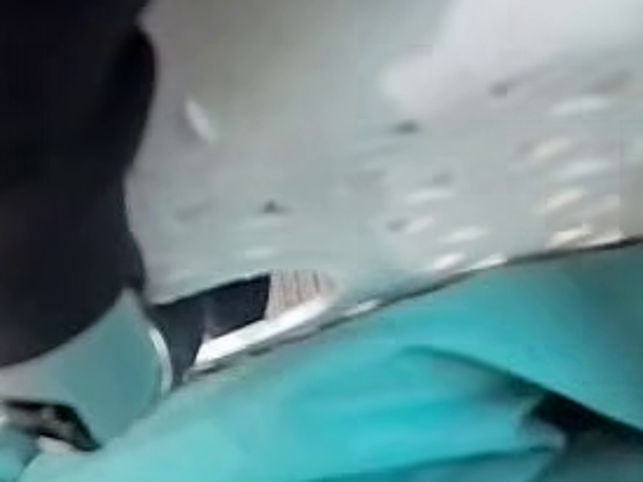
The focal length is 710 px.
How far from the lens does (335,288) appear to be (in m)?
0.121

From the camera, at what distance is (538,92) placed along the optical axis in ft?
0.242

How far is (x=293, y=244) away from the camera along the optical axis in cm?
9.6

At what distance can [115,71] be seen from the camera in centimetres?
5.9

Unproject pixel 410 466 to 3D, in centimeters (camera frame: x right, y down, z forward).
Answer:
(1.5, 4.1, 13.9)

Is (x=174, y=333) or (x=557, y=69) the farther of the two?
(x=174, y=333)

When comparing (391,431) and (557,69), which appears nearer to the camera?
(557,69)

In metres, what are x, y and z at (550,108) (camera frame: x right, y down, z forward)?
(0.023, -0.014, 0.077)

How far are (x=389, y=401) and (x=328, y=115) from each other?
74 millimetres

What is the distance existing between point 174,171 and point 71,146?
0.018 m

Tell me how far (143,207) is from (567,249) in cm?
8.0

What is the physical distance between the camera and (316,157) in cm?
8.0

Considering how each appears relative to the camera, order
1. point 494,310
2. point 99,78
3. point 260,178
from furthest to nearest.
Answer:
point 494,310 > point 260,178 > point 99,78

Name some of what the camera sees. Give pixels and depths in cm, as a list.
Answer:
- teal garment [583, 464]: 14.0 cm

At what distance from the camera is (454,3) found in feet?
0.208

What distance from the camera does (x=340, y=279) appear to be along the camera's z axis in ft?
0.387

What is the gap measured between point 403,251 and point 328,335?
0.029 metres

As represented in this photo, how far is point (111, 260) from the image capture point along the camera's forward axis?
74 millimetres
